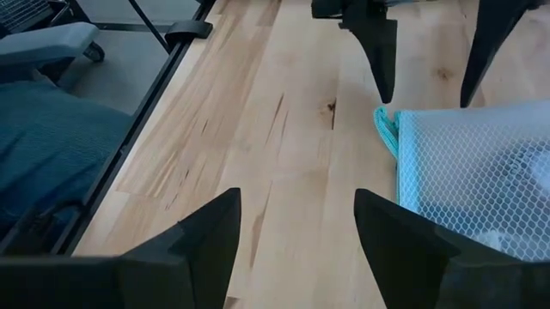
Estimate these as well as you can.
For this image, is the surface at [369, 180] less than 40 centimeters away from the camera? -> yes
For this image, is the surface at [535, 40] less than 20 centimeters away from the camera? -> no
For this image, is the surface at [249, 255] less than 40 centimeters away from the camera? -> yes
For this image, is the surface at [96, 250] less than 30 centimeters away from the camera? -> yes
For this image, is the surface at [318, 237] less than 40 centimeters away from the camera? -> yes
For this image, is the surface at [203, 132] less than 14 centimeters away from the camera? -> no
